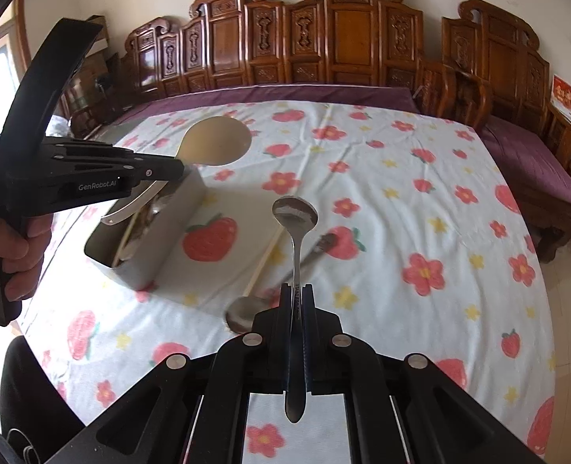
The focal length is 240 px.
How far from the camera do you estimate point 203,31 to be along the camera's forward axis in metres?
1.024

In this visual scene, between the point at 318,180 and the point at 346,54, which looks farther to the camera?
the point at 346,54

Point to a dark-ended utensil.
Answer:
(321, 246)

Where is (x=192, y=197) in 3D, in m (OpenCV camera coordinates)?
(-0.137, -0.050, 0.340)

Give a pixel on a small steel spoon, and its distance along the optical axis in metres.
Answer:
[295,212], 0.142 metres

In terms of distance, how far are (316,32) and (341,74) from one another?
0.265 metres

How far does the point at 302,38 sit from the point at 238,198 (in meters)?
1.096

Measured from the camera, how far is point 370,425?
0.042m

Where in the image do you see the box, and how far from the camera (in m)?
(179, 207), 0.312 m

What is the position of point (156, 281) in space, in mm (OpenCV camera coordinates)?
(-166, 62, 277)

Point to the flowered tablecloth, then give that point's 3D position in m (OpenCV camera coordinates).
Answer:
(416,218), at (0.174, -0.018, 0.292)

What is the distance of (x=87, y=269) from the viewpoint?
303 mm

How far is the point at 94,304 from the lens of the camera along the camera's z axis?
0.260 m

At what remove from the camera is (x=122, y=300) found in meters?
0.261

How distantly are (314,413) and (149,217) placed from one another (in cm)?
33.4

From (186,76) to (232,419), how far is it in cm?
169.5

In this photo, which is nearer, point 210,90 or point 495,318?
point 495,318

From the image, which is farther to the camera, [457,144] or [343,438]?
[457,144]

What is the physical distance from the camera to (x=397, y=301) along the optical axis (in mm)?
226

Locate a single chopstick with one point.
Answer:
[264,260]

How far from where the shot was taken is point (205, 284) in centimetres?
26.8

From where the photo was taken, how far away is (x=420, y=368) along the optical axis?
5.9cm
